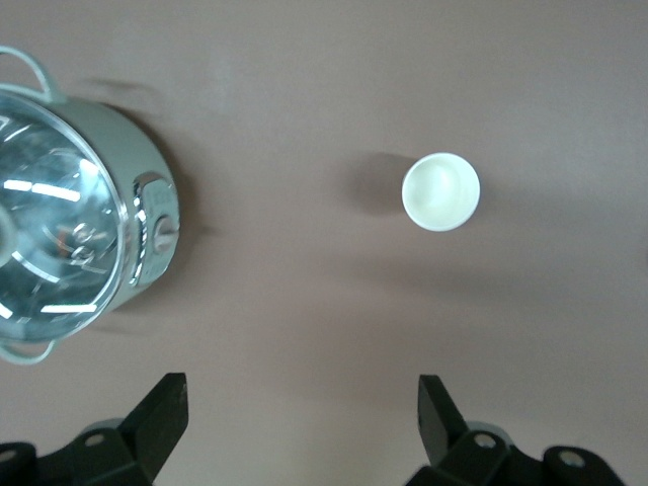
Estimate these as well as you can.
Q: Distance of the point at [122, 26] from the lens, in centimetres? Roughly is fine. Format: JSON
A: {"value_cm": 44}
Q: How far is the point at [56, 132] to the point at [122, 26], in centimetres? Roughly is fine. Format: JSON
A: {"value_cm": 15}
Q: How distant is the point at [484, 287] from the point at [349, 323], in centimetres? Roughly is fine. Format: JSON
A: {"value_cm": 18}
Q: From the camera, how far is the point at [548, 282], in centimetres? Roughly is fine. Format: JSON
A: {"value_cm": 50}
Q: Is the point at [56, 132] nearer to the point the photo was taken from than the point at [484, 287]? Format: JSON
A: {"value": true}
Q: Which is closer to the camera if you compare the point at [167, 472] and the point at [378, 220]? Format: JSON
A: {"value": "point at [378, 220]"}
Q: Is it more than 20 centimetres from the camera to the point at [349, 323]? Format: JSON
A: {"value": true}
